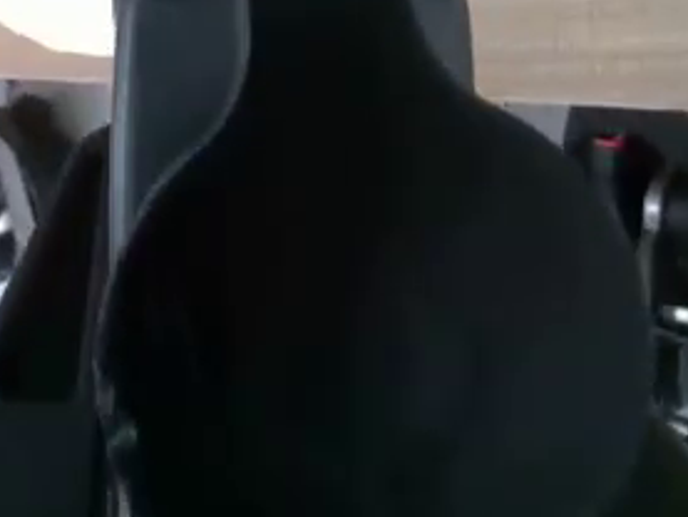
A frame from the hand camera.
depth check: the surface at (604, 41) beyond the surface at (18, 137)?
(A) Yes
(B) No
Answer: B
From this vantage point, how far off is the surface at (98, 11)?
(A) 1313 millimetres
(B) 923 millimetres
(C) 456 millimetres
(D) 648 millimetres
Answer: C
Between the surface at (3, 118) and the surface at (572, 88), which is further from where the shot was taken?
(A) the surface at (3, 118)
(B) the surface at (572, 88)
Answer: A
